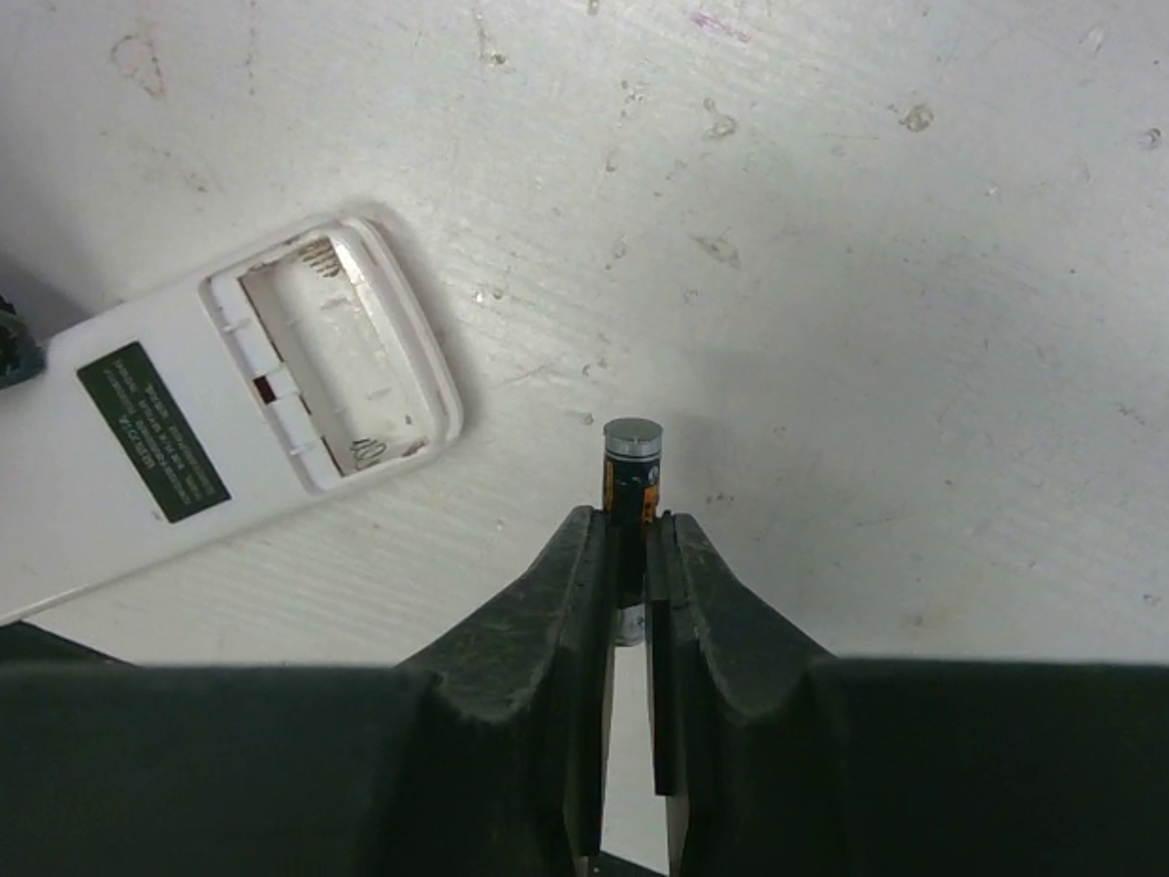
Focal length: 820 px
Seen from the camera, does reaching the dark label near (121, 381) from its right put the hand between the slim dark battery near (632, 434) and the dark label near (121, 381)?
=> Yes
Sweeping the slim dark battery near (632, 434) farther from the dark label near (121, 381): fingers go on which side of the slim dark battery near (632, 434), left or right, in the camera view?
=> Left
